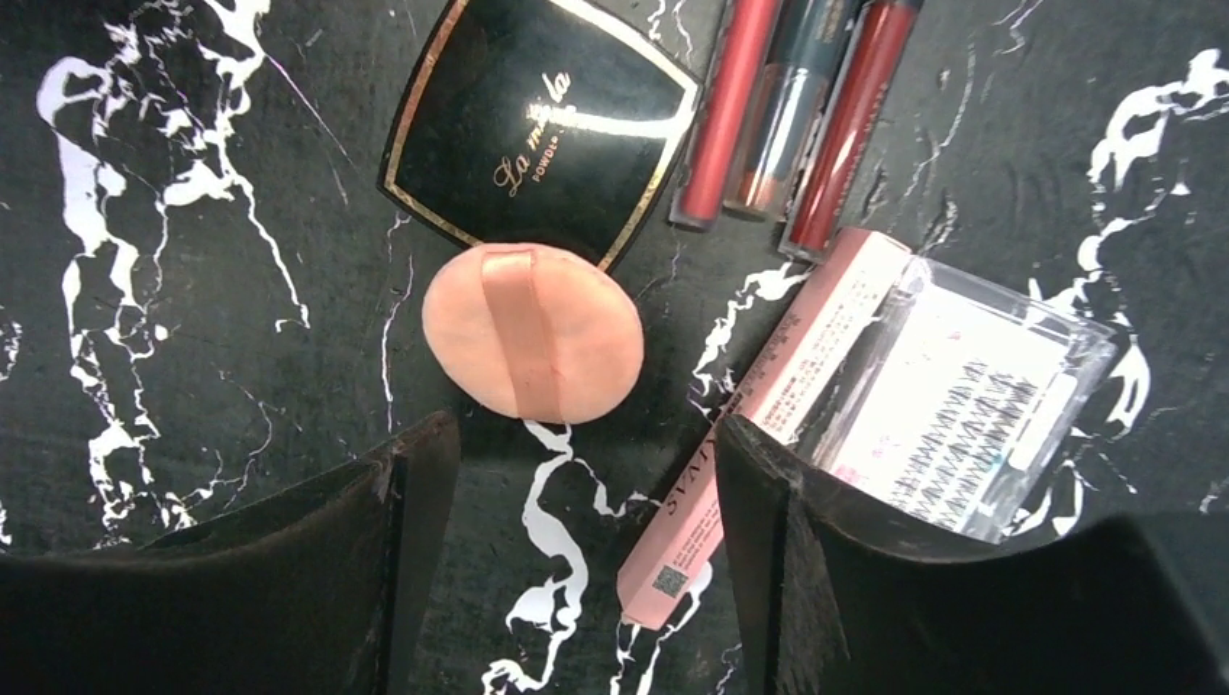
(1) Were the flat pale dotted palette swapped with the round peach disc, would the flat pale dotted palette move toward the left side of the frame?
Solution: Yes
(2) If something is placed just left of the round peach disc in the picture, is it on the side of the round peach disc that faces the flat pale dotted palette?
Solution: No
